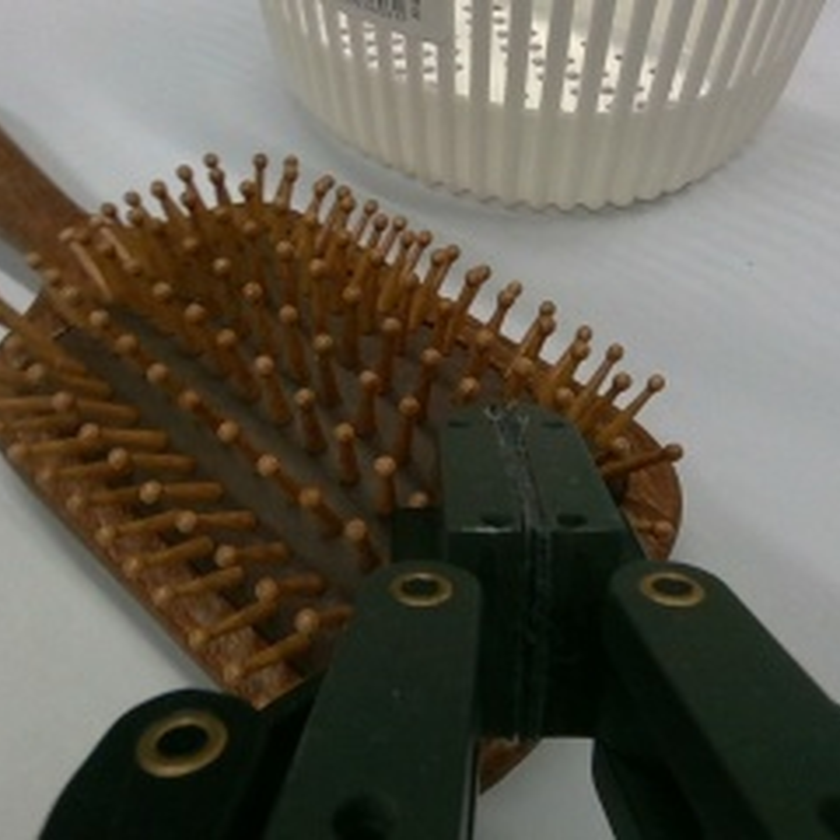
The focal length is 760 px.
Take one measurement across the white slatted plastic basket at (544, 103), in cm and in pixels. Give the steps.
Actual size: about 11.7 cm
Edge pixels: (309, 105), (771, 105)
Apparent size = 771 - 309 = 462 px
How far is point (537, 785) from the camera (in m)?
0.114
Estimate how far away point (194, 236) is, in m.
0.150
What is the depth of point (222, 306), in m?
0.145
